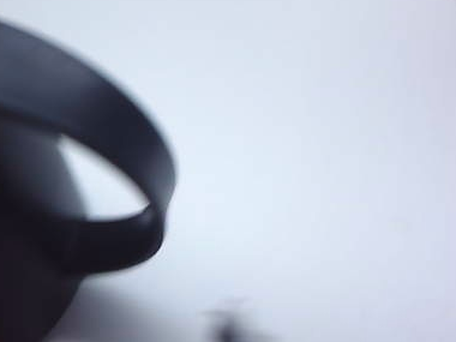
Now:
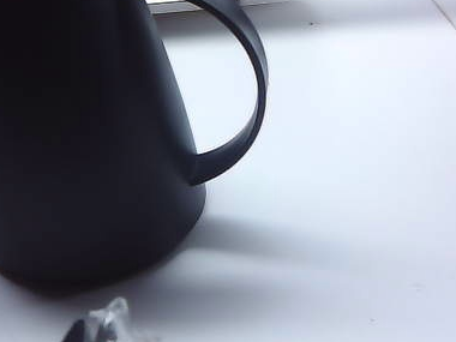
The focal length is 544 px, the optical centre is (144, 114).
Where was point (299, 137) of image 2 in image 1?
[226, 154]
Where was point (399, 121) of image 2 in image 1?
[354, 144]
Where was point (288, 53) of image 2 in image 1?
out of view
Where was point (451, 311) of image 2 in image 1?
out of view
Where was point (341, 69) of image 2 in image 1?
[300, 32]
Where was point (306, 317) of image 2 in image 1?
out of view
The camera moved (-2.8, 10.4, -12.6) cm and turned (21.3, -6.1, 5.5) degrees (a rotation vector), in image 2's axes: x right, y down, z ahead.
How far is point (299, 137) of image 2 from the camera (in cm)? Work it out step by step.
In image 1: (226, 154)
Lens distortion: small
Without the rotation = (226, 154) rotated by (-21.3, 6.1, -5.5) degrees = (313, 365)
Parallax in y = 365 - 137 = 228 px
Pixels from centre = 365 - 114 = 251 px
Depth = (focal length * move down - pixels from centre * move ahead) / parallax = (544 * 10.4 - 251 * (-12.6)) / 228 = (5657.6 - (-3162.6)) / 228 = 8820.2 / 228 = 38.7 cm
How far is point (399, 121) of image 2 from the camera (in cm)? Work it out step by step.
In image 1: (354, 144)
Lens distortion: small
Without the rotation = (354, 144) rotated by (-21.3, 6.1, -5.5) degrees = (460, 341)
Parallax in y = 341 - 121 = 220 px
Pixels from centre = 341 - 114 = 227 px
Depth = (focal length * move down - pixels from centre * move ahead) / parallax = (544 * 10.4 - 227 * (-12.6)) / 220 = (5657.6 - (-2860.2)) / 220 = 8517.8 / 220 = 38.7 cm
